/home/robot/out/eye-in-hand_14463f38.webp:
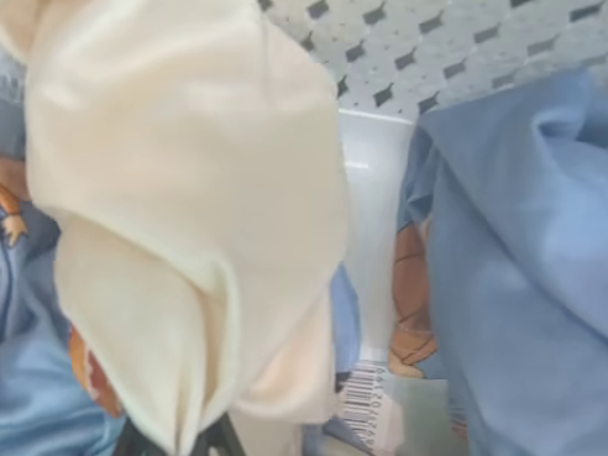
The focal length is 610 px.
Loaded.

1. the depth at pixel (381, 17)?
138mm
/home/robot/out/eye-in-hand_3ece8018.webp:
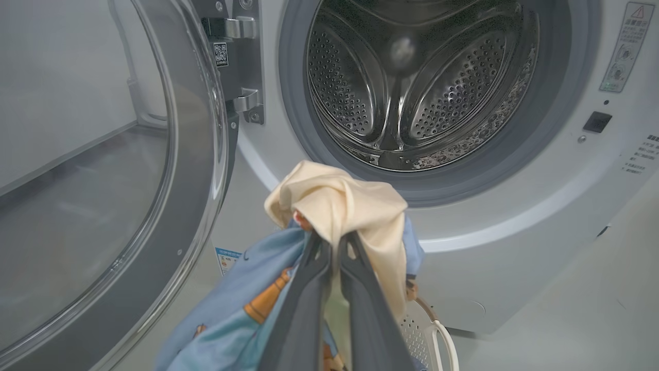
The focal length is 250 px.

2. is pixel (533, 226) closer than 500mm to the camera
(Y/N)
Y
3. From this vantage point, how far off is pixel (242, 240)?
442mm
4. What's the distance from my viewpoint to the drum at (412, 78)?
570mm
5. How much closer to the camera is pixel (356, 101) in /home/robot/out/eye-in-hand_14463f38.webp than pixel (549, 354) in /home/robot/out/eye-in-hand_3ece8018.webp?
335mm
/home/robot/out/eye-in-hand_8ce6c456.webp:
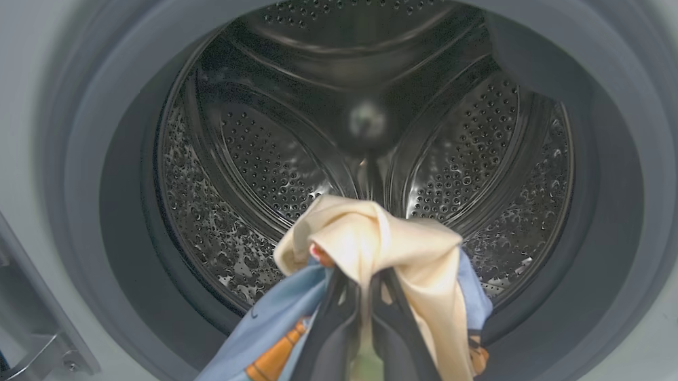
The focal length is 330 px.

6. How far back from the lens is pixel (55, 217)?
173mm
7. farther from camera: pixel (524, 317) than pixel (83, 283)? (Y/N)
Y
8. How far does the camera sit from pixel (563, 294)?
204mm
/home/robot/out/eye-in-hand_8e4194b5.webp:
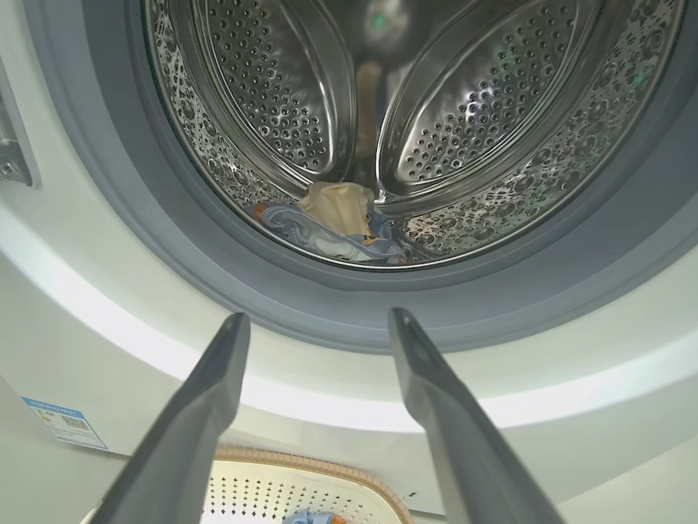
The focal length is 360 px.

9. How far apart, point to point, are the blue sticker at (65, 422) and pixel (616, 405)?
497mm
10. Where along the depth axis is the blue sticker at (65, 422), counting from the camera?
332mm
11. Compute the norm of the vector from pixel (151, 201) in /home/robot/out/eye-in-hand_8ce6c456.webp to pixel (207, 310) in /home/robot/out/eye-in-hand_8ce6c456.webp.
92mm
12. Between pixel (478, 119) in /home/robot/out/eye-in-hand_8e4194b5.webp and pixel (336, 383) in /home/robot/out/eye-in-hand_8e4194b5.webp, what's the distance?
389mm
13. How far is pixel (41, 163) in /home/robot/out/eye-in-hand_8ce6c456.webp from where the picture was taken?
159mm
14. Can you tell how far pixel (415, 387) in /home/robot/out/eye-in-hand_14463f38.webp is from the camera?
197mm
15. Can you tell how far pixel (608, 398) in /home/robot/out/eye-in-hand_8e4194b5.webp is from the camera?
260mm
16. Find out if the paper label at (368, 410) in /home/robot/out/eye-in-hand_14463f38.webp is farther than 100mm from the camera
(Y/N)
Y
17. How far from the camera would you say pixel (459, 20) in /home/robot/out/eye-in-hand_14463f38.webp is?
139mm
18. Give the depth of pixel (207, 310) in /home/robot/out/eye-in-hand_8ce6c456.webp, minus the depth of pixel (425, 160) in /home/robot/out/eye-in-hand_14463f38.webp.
65mm
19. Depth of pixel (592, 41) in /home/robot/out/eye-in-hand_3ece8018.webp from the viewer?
228mm
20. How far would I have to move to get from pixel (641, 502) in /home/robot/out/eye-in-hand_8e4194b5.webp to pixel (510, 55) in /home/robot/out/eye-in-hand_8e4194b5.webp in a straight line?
678mm
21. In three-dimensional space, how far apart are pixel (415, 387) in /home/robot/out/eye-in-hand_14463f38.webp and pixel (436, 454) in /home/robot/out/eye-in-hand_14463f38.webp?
23mm
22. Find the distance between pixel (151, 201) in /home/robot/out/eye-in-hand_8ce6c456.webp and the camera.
240mm
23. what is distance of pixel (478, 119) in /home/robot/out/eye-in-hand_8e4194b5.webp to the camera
485mm
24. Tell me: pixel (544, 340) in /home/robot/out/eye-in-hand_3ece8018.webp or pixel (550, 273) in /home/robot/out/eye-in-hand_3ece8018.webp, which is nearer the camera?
Pixel (550, 273) in /home/robot/out/eye-in-hand_3ece8018.webp
